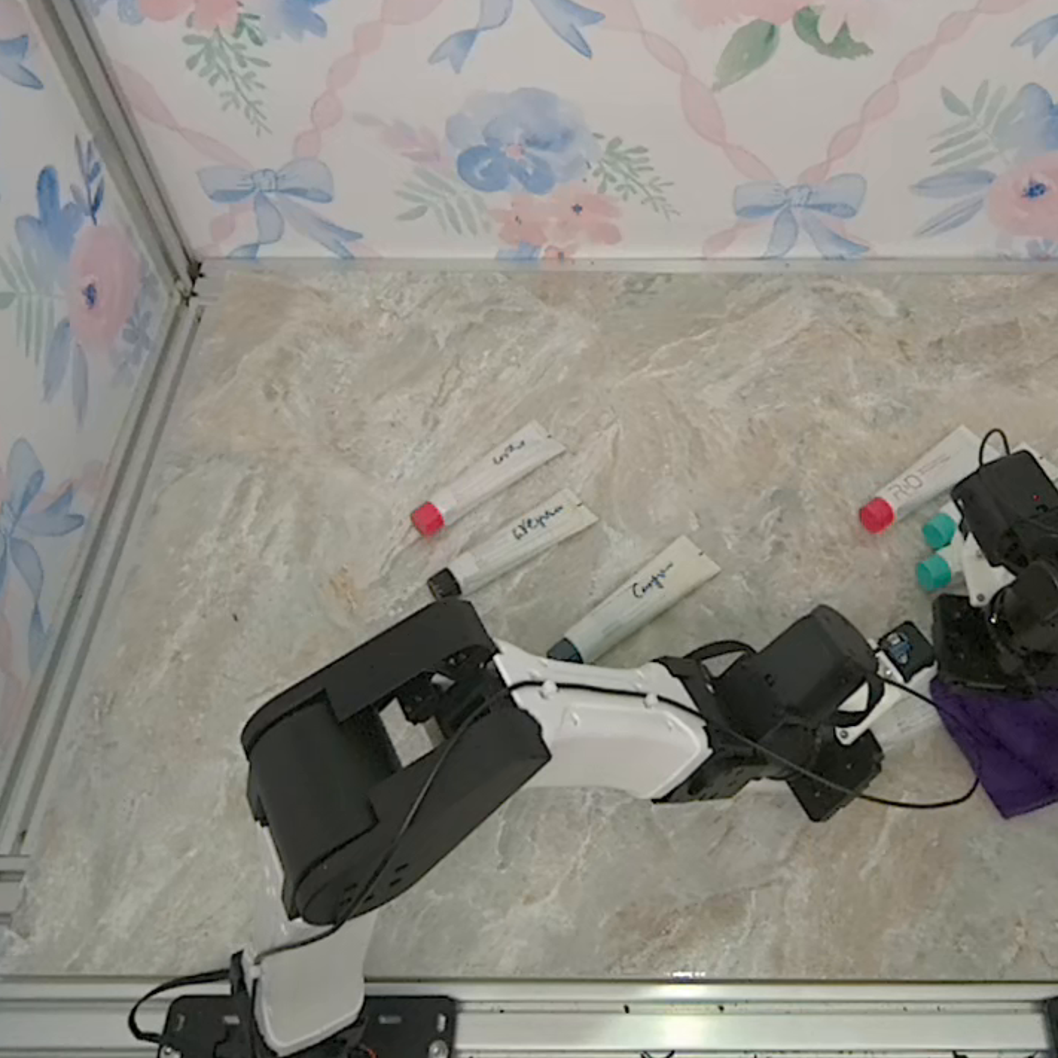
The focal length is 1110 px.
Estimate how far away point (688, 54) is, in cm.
106.3
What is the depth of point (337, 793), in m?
0.487
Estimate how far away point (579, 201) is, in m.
1.204
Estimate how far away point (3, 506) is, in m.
0.939
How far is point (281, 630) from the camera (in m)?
0.962
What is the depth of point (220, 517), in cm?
103.0
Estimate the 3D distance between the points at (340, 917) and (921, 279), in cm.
92.3
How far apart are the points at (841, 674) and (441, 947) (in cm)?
36.5
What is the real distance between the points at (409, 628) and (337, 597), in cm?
49.6
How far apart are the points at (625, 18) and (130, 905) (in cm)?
84.0
